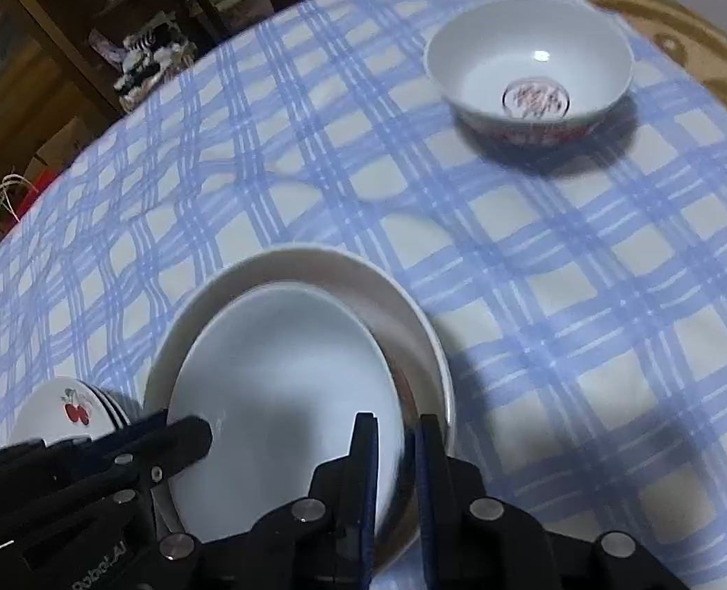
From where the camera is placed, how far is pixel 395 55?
0.951 feet

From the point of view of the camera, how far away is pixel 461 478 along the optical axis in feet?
0.296

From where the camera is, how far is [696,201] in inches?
6.71

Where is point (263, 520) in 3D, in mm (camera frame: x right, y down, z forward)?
(-20, 42, 72)

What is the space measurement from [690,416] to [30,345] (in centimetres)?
50.8

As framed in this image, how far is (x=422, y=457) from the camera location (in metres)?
0.100

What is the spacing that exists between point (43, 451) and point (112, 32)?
1.591 m

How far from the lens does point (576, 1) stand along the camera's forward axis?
10.60 inches

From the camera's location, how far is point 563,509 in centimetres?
14.3

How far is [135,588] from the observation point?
0.050 m

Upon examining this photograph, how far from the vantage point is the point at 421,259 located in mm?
201

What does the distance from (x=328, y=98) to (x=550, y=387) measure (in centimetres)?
25.3

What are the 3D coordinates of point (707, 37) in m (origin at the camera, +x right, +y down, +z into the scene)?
(0.287, -0.230, 0.225)

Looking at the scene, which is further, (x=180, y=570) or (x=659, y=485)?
(x=659, y=485)

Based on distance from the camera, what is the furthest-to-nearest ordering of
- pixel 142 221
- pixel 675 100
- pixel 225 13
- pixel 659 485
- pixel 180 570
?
pixel 225 13 → pixel 142 221 → pixel 675 100 → pixel 659 485 → pixel 180 570

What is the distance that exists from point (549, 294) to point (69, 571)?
196 mm

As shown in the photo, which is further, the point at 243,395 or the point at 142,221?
the point at 142,221

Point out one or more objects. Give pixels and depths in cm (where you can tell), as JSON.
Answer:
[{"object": "pale blue-white deep plate", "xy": [286, 384], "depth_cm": 15.6}, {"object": "wider cream plate", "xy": [404, 301]}, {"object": "small red-patterned bowl", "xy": [529, 65], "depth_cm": 23.0}]
